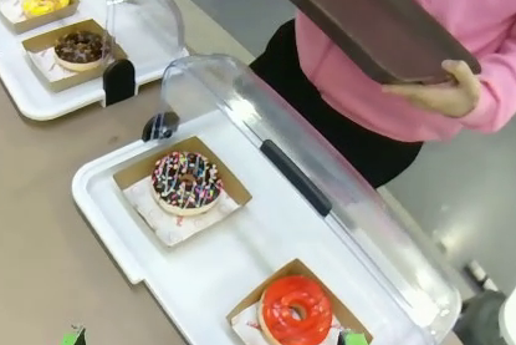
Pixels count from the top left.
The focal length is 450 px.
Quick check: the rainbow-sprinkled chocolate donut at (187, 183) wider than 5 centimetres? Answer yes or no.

yes

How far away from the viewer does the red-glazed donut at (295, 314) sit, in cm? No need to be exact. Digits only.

53

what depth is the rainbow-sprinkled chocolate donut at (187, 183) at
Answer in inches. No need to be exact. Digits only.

23

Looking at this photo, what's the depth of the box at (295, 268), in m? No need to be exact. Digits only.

0.55

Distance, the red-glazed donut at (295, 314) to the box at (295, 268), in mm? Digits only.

60

